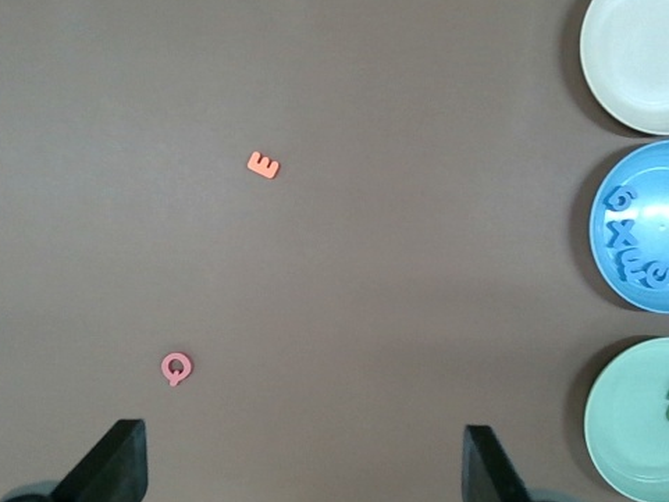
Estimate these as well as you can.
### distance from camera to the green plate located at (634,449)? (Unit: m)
0.634 meters.

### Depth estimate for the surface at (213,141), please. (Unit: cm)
61.0 centimeters.

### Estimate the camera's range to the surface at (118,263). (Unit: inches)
24.2 inches.

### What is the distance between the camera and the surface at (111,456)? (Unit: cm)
12.9 centimeters.

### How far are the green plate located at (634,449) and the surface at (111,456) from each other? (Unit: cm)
67.7 centimeters.

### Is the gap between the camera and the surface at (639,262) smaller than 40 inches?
Yes.

